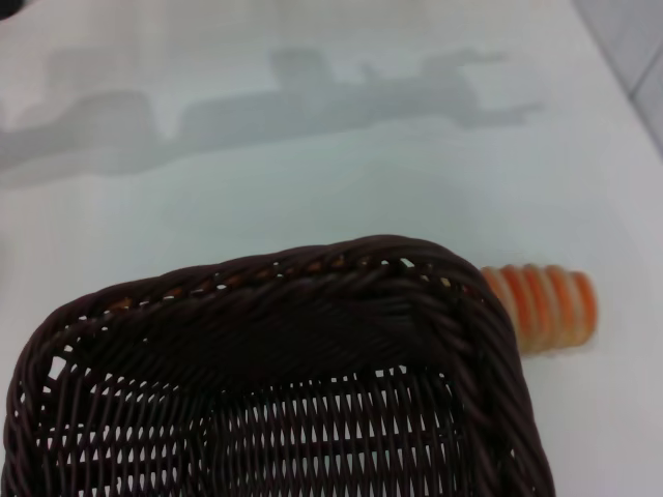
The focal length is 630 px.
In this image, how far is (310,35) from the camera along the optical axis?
575mm

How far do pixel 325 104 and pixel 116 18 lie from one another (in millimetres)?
218

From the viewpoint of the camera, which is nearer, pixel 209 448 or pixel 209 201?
pixel 209 448

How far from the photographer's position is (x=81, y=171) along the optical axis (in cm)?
49.0

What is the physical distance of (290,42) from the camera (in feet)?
1.867

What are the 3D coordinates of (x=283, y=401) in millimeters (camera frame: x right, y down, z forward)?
(-32, 89, 368)

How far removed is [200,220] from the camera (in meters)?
0.469

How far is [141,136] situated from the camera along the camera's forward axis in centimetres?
51.0

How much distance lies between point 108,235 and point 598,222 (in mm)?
364

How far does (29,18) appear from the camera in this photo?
1.893 ft

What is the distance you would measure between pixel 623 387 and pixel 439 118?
9.89 inches

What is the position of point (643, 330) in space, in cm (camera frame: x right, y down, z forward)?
(20.7, 5.5, 42.9)

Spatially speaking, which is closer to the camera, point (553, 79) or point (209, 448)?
point (209, 448)

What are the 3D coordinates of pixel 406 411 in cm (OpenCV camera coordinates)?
(3.8, 9.1, 35.2)

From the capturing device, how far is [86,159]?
0.496 metres

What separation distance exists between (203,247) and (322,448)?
17.8cm

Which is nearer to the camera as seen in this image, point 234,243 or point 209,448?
point 209,448

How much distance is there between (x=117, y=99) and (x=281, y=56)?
0.476ft

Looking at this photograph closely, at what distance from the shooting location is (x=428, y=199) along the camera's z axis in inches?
18.98

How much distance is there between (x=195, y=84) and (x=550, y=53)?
31.7cm

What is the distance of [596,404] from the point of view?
1.318 feet
